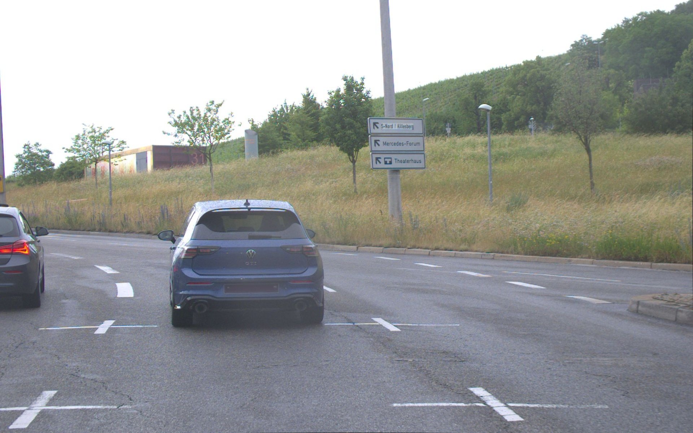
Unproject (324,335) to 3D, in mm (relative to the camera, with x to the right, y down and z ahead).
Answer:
(-214, 1342, 13591)

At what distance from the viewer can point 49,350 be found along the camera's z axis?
41.2 feet

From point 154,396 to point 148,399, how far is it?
83mm

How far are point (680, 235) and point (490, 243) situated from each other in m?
5.26

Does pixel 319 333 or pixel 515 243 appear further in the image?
pixel 515 243

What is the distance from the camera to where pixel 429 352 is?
12.0 metres

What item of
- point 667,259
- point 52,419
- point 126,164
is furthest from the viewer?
point 126,164

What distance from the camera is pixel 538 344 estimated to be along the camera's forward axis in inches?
494

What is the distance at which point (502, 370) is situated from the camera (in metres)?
10.8

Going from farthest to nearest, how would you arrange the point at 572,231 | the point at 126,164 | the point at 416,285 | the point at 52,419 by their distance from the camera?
the point at 126,164
the point at 572,231
the point at 416,285
the point at 52,419

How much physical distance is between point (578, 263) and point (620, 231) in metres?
1.15

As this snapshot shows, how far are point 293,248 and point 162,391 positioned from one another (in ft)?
11.9

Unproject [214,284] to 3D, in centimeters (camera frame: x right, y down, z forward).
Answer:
(-137, 76, 1305)

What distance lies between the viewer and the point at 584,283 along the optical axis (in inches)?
847

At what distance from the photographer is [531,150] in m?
63.9

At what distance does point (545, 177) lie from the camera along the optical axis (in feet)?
174

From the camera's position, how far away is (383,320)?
1491 cm

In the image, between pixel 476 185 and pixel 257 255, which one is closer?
pixel 257 255

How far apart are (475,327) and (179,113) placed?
5162 cm

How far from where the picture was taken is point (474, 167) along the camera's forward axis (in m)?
61.6

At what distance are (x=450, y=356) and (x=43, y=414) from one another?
13.6ft

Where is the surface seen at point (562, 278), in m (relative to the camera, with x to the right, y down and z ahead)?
(3.98, 1.21, 22.54)

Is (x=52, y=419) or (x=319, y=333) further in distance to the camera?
(x=319, y=333)
